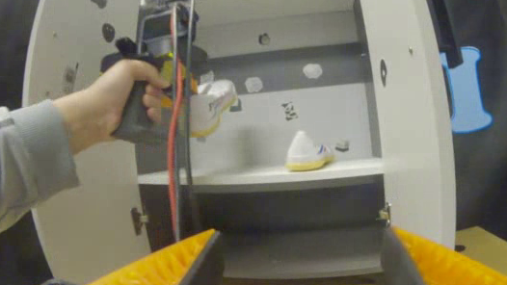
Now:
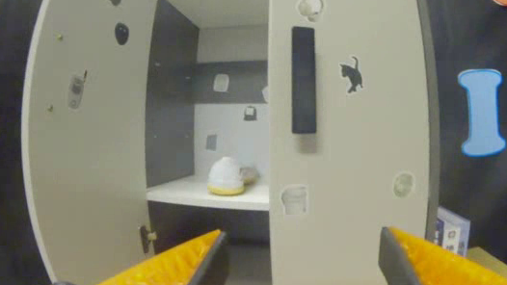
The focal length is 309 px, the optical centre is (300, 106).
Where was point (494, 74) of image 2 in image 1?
[473, 51]
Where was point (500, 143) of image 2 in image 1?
[487, 118]
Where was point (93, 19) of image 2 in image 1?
[83, 19]
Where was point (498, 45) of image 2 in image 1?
[474, 23]
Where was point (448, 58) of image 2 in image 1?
hidden
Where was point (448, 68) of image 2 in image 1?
hidden
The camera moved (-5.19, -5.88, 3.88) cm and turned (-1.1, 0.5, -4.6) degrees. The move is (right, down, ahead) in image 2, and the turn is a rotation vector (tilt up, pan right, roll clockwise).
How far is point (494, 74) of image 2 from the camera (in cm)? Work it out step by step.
In image 1: (473, 51)
Lens distortion: too large to triangulate
Depth by eye ~ 86.1 cm
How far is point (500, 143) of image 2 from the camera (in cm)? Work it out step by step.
In image 1: (487, 118)
Lens distortion: too large to triangulate
Depth by eye ~ 84.4 cm
